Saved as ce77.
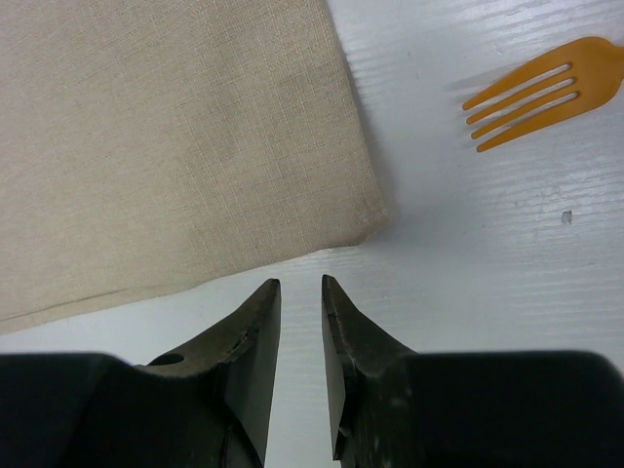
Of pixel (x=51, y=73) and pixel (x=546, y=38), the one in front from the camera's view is pixel (x=546, y=38).
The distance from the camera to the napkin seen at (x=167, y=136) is 17.6 cm.
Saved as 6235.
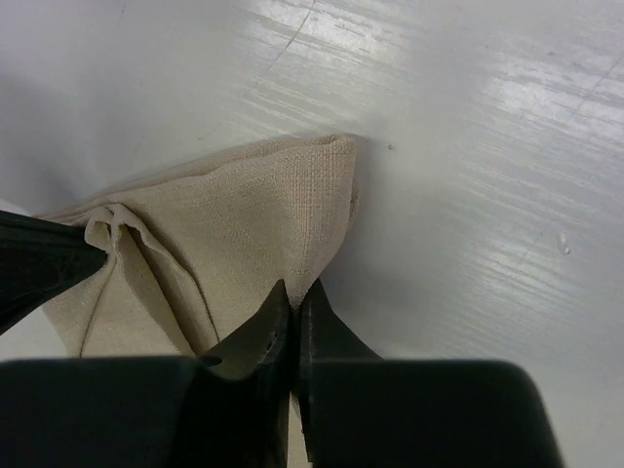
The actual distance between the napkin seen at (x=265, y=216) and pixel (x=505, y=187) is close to 7.8 cm.
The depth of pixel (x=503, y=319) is 13.4 cm.
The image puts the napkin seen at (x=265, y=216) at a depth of 13.5 cm.
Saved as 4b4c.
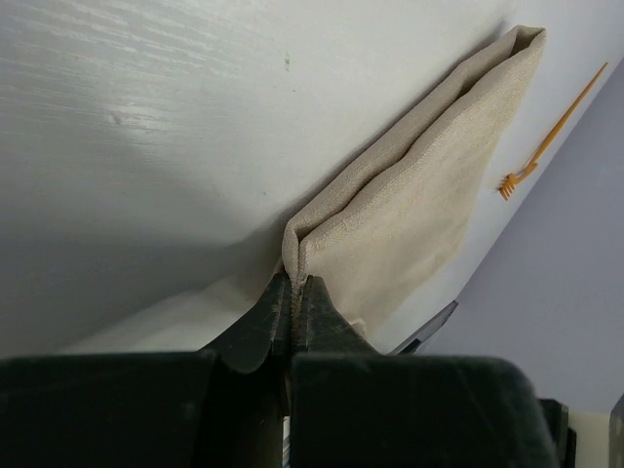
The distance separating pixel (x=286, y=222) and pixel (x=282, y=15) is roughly 7.7 cm.
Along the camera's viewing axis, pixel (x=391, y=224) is 22.4 cm out.
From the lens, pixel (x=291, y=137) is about 12.7 cm away.
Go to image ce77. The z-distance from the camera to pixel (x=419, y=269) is 16.7 cm.
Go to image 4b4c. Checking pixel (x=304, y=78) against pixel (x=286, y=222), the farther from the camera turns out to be pixel (x=286, y=222).
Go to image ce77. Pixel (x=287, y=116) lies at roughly 15.7 cm from the camera.
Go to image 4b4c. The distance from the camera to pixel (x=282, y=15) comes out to 9.7 cm.
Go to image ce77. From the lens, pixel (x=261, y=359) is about 10.8 cm away.
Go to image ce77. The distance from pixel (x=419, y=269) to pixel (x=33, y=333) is 26.5 cm.
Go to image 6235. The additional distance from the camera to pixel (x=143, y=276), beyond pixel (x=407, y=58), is 5.2 cm.
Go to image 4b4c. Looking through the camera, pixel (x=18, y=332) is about 9.4 cm away.
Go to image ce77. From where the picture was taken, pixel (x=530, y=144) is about 13.6 cm away.
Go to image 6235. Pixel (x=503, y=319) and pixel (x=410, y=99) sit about 8.2 cm from each other.
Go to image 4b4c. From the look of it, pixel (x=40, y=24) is 6.3 cm from the camera.
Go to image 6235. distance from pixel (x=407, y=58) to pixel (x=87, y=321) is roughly 18.1 cm
